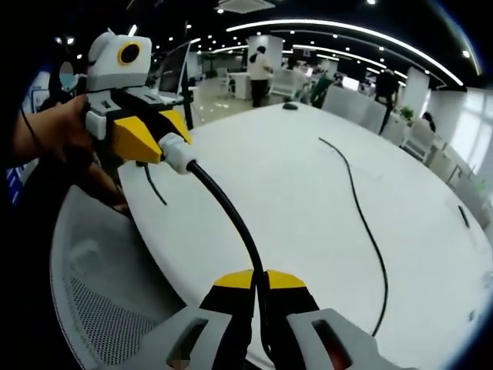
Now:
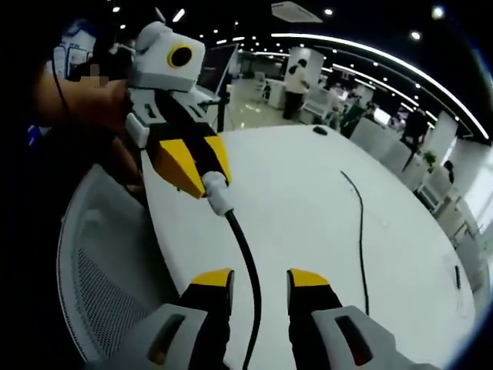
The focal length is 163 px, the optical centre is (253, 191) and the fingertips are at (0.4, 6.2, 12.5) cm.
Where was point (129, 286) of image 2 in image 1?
[131, 304]
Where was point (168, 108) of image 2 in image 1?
[123, 99]
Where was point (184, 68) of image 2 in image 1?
[134, 63]
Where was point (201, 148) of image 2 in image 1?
[156, 120]
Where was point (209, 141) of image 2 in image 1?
[164, 113]
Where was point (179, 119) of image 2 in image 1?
[134, 104]
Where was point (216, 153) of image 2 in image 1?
[171, 121]
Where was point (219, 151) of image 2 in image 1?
[176, 121]
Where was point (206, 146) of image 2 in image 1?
[160, 117]
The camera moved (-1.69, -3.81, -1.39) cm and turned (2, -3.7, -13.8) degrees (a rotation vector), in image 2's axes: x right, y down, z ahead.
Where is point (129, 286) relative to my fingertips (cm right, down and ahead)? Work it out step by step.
Same point in image 1: (131, 304)
Lens distortion: too large to triangulate
Depth ≈ 16.9 cm
Right of the camera ≈ -19.9 cm
Down from the camera ≈ 15.1 cm
From the fingertips = (right, down, depth) − fingertips = (-19.9, 15.1, 16.9) − (0.4, 6.2, 12.5) = (-20.3, 8.9, 4.4) cm
Between the fingers? no
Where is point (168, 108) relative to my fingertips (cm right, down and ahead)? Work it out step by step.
Same point in image 1: (123, 99)
Lens distortion: too large to triangulate
Depth ≈ 13.7 cm
Right of the camera ≈ -8.9 cm
Down from the camera ≈ -8.7 cm
From the fingertips = (right, down, depth) − fingertips = (-8.9, -8.7, 13.7) − (0.4, 6.2, 12.5) = (-9.3, -14.9, 1.2) cm
Between the fingers? no
